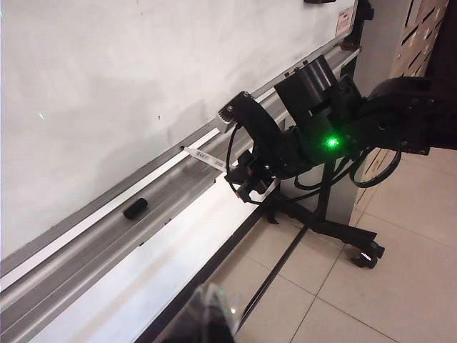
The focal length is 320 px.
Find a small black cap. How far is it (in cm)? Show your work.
Location: (134, 207)
Edge pixels: (127, 218), (146, 199)
Size in pixels = sqrt((146 - 127)^2 + (218 - 199)^2) = 27 px
Actual size: about 3.5 cm
Depth = focal length * actual size / size in pixels = 320 * 3.5 / 27 = 41.5 cm
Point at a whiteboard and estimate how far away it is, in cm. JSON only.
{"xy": [129, 79], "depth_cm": 39.4}
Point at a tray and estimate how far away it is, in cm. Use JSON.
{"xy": [108, 236], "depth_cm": 42.1}
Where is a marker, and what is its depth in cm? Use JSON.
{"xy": [208, 158], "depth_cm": 51.4}
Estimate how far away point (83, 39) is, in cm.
33.0
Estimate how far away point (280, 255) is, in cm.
155.1
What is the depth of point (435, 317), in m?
1.284
